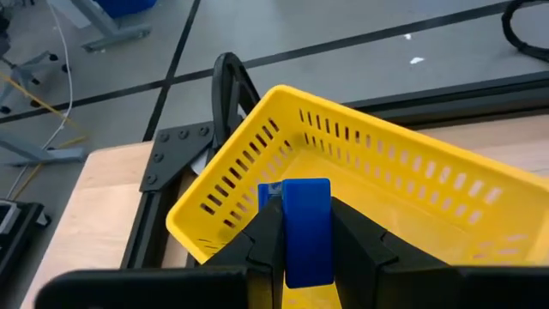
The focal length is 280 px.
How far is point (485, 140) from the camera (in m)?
0.184
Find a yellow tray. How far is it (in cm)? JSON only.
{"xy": [386, 172], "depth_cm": 17.4}
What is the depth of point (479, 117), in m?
0.191
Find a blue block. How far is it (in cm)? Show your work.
Position in the image: (306, 227)
Endpoints: (306, 179), (309, 286)
Span in pixels = sqrt((309 - 306)^2 + (286 - 179)^2) = 107 px
Real span ≈ 3.3 cm
Distance = focal length * real span / span in pixels = 280 * 3.3 / 107 = 8.6 cm
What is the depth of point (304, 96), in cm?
17.6
